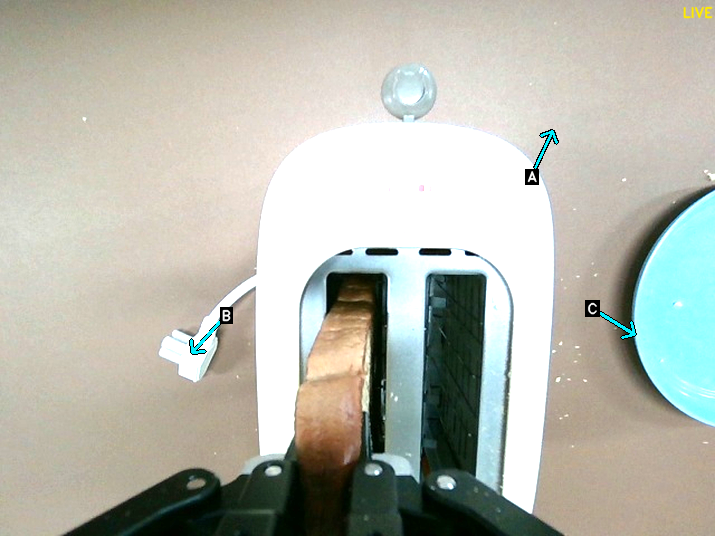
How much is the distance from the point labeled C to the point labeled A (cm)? ~17.4 centimetres
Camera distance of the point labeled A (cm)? ~32.4 centimetres
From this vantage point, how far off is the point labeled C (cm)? ~34.3 centimetres
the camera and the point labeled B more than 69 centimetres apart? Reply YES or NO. NO
